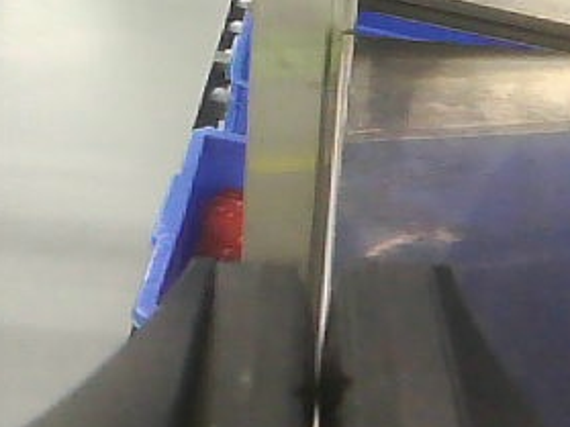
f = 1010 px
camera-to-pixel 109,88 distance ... 216 cm.
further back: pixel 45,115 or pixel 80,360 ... Pixel 45,115.
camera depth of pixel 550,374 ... 33 cm.
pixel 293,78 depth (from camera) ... 54 cm.
